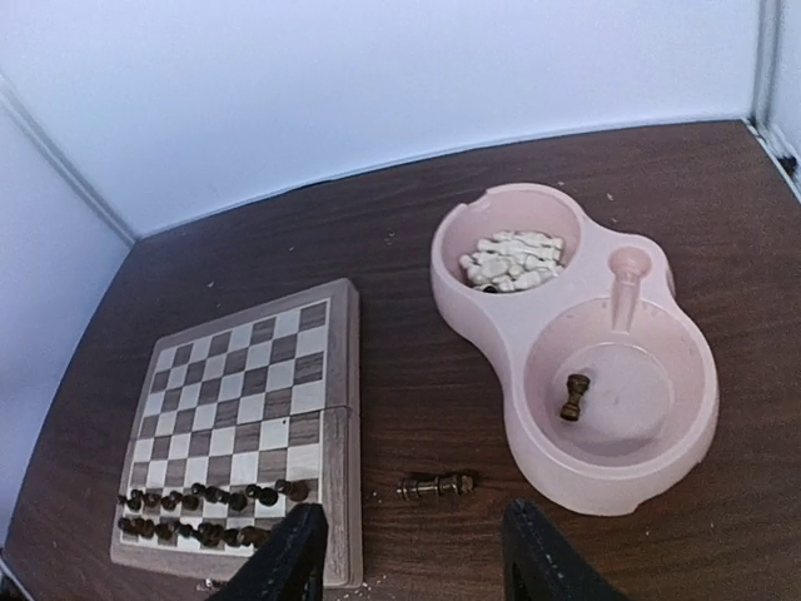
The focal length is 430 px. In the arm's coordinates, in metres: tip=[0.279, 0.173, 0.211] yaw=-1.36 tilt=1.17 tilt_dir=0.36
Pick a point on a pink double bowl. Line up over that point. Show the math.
Pink double bowl: pixel (607, 322)
Spot straight below the gripper: (517, 570)
Gap right in the image ≈ 0.095 m
Gap up in the image ≈ 0.158 m
Image right, in the arm's axes = (cos(yaw), sin(yaw)) = (cos(-1.36), sin(-1.36)) = (0.209, -0.978)
Image up, in the arm's axes = (-sin(yaw), cos(yaw)) = (0.978, 0.209)
Move = gap right × image right + gap up × image up = 0.095 × (0.209, -0.978) + 0.158 × (0.978, 0.209) = (0.174, -0.060) m
Goal = tip + move = (0.279, 0.173) + (0.174, -0.060) = (0.453, 0.113) m
Length of the move = √(0.174² + (-0.060)²) = 0.184 m
Lined up to begin with (within 0.02 m)? 0.184 ≥ 0.02, so no
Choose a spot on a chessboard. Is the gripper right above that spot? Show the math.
Chessboard: pixel (248, 401)
Spot straight below the gripper: (517, 570)
Gap right in the image ≈ -0.223 m
Gap up in the image ≈ 0.155 m
Image right, in the arm's axes = (cos(yaw), sin(yaw)) = (cos(-1.36), sin(-1.36)) = (0.209, -0.978)
Image up, in the arm's axes = (-sin(yaw), cos(yaw)) = (0.978, 0.209)
Move = gap right × image right + gap up × image up = -0.223 × (0.209, -0.978) + 0.155 × (0.978, 0.209) = (0.105, 0.250) m
Goal = tip + move = (0.279, 0.173) + (0.105, 0.250) = (0.384, 0.423) m
Length of the move = √(0.105² + 0.250²) = 0.271 m
Lined up (within 0.02 m)? 0.271 ≥ 0.02, so no
